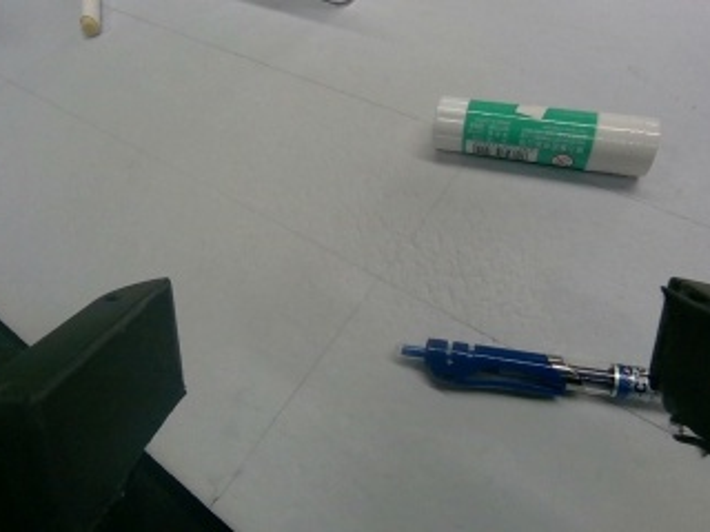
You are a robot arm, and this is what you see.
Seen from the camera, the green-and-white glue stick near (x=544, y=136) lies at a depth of 21.4 cm.
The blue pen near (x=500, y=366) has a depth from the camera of 17.6 cm.
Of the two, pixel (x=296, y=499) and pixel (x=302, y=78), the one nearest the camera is pixel (x=296, y=499).
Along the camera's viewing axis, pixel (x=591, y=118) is 21.0 cm out.
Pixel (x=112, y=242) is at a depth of 24.7 cm.
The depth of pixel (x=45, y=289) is 23.7 cm.
